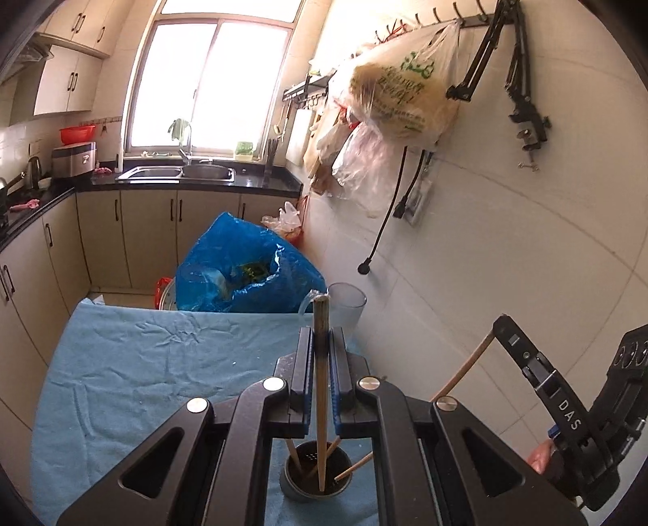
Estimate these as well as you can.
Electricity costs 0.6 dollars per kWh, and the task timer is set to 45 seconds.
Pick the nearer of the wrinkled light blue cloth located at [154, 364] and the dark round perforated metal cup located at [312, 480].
dark round perforated metal cup
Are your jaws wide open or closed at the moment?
Nearly closed
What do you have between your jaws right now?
A wooden stick
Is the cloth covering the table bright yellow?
No, it's light blue
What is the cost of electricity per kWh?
Electricity costs 0.6 dollars per kWh.
